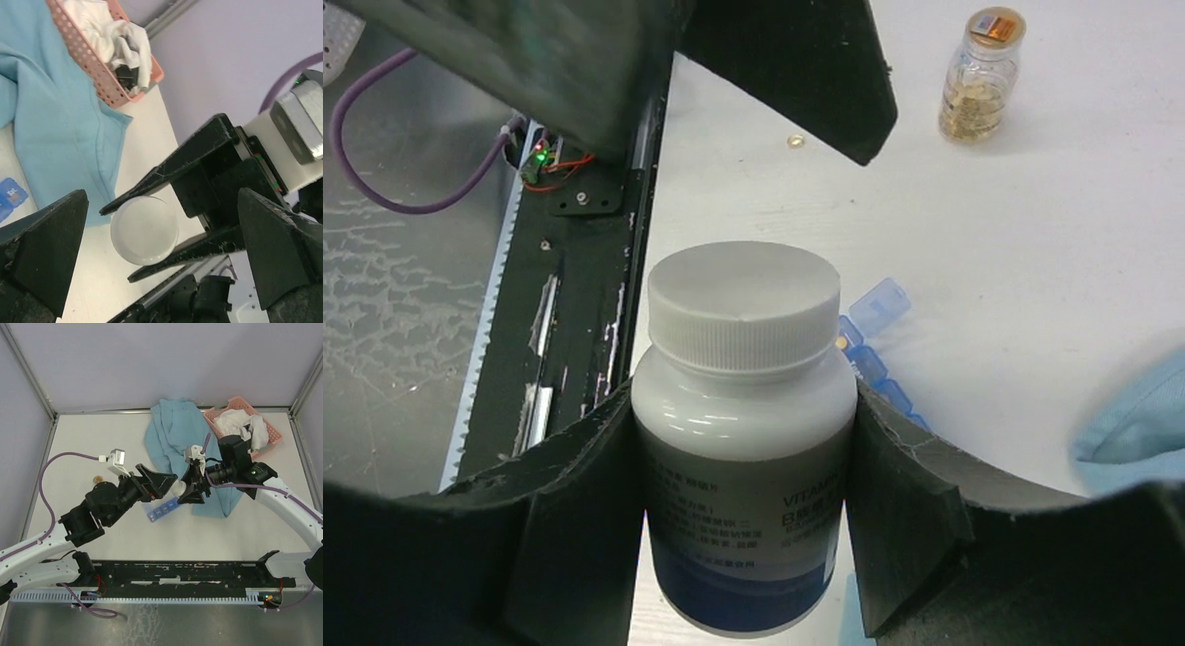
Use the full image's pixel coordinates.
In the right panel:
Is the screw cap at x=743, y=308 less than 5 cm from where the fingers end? No.
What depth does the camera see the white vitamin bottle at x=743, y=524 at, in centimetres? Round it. Roughly 10 cm from the viewpoint.
